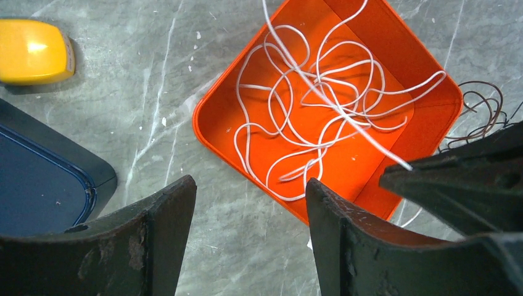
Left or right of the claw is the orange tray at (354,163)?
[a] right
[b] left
a
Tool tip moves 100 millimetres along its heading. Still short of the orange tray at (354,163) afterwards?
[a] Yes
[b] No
b
